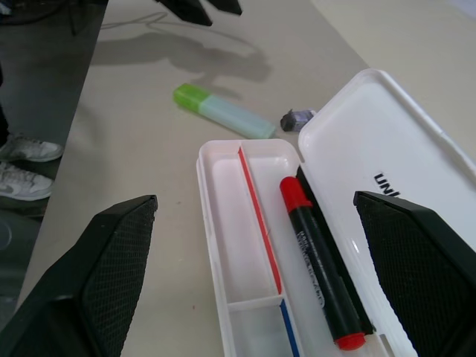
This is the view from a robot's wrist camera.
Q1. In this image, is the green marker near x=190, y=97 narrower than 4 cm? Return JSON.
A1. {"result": true}

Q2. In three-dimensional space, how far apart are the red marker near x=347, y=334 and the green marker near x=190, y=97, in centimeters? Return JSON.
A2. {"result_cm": 24.1}

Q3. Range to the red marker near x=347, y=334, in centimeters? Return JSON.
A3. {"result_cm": 15.9}

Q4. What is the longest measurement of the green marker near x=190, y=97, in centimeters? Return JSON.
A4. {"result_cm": 11.0}

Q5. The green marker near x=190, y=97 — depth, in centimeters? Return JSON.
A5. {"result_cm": 29.6}

